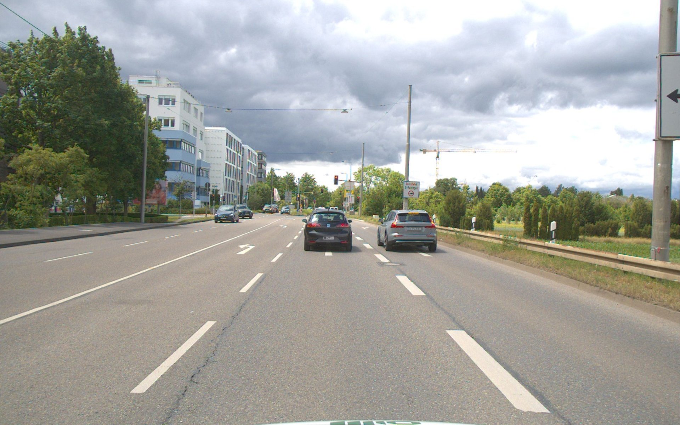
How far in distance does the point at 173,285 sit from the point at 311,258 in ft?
21.9

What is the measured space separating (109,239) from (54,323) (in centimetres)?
1900

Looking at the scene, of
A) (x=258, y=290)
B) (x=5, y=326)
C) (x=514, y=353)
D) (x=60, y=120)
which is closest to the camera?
(x=514, y=353)

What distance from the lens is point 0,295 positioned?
9.68 metres

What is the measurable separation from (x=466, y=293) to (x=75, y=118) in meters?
31.9

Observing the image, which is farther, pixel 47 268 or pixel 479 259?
pixel 479 259

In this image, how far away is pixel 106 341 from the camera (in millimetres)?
6513

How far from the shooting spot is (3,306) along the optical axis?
8.63 meters

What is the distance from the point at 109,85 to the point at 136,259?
27180 mm

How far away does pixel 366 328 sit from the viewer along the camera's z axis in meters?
7.40

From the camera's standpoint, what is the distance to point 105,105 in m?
40.0

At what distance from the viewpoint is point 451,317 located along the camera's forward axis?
8262 mm

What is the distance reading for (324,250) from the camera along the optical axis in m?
20.6

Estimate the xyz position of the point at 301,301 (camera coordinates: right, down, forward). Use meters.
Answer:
(-0.72, 1.44, 9.40)

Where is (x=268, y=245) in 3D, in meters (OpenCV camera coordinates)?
(-3.07, 1.38, 22.91)

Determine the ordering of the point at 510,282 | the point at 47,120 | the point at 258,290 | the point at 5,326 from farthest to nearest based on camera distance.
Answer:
the point at 47,120, the point at 510,282, the point at 258,290, the point at 5,326

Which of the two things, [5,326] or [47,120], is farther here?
[47,120]

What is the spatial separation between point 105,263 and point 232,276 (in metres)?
4.61

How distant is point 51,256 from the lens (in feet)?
55.2

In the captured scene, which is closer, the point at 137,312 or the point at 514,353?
the point at 514,353

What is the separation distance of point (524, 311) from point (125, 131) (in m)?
35.3

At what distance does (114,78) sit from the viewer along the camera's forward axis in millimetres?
39494

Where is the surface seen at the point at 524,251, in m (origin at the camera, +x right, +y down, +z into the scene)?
(5.02, 1.14, 16.02)
